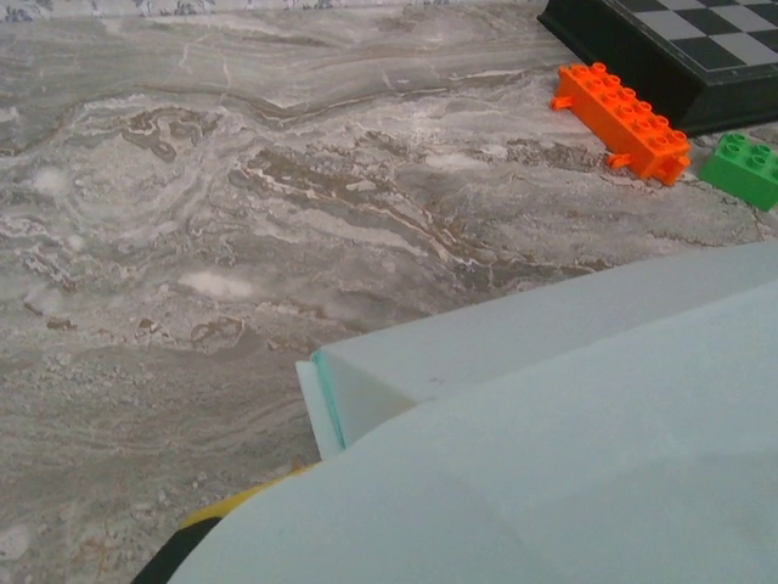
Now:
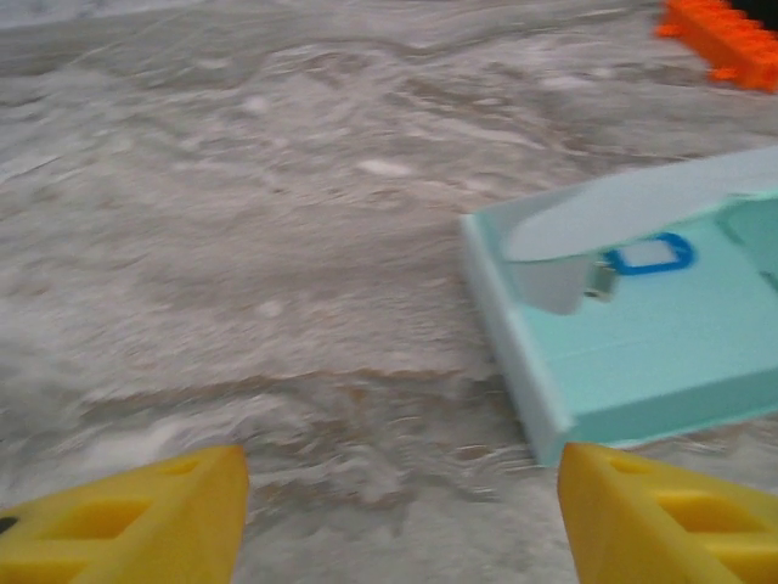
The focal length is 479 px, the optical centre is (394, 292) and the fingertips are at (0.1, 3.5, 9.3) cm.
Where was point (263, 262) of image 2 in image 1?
[14, 451]
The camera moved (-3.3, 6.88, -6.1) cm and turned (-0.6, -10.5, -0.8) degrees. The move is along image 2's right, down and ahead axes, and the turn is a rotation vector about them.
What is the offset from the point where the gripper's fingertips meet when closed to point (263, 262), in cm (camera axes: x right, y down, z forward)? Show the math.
In image 1: (14, 451)
Lens distortion: small
With the camera's turn undone = (14, 451) rotated by (0.6, 10.5, 0.8) degrees = (139, 424)
Parallax in y = 424 - 262 = 162 px
Pixels from centre = 424 - 292 = 132 px
Depth = (focal length * move down - pixels from centre * move ahead) / parallax = (479 * 6.88 - 132 * (-6.1)) / 162 = (3295.52 - (-805.2)) / 162 = 4100.72 / 162 = 25.3 cm
Right of the camera = (x - centre x) * depth / focal length = (263 - 394) * 25.3 / 479 = -6.9 cm
Down from the camera = (y - centre y) * depth / focal length = (262 - 292) * 25.3 / 479 = -1.6 cm
From the fingertips = (right, down, depth) - fingertips = (-6.9, -1.6, 25.3) - (0.1, 3.5, 9.3) = (-7.0, -5.1, 16.0) cm
Between the fingers? no
